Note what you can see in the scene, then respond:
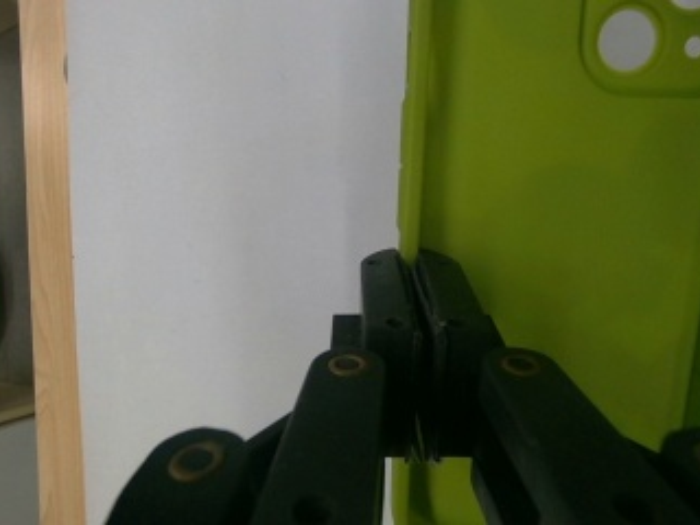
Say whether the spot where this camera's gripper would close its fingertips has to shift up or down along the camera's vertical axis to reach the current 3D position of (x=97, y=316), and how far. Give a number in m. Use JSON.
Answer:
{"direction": "down", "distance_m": 0.029}

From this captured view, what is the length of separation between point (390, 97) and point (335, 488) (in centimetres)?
19.4

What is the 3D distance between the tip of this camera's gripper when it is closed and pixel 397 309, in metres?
0.035

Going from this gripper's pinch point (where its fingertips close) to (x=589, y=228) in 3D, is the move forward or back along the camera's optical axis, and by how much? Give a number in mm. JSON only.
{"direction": "back", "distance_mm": 19}

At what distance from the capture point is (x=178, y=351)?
0.942 feet

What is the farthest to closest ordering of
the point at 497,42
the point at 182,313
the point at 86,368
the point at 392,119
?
the point at 86,368 > the point at 182,313 > the point at 392,119 > the point at 497,42

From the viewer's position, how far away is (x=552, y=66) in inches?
3.50

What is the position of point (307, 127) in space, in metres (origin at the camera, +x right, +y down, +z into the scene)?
(-0.021, -0.067, 0.237)

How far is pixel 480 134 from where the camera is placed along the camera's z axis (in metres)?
0.092

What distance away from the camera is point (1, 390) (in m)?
1.434

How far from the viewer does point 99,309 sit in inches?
12.69

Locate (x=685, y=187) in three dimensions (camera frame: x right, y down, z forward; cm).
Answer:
(6.6, -1.5, 9.1)

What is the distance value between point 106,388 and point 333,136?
233 millimetres

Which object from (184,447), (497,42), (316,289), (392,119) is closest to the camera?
(184,447)

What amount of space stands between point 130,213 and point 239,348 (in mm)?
119

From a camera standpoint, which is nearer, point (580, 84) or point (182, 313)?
point (580, 84)

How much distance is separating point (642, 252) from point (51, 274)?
0.416 metres

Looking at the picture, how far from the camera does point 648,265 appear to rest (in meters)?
0.094

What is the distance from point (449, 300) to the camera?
7.7cm

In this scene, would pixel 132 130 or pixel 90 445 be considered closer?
pixel 132 130

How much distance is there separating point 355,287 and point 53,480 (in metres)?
0.331

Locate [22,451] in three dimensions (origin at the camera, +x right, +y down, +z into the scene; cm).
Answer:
(-84.5, 48.9, 123.1)

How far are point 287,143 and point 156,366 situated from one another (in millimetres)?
163

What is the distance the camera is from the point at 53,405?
383 millimetres

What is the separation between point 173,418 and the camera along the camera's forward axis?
291 mm

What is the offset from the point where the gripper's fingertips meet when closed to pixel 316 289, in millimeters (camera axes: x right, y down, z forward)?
(-28, 6, 124)

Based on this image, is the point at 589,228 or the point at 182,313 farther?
the point at 182,313
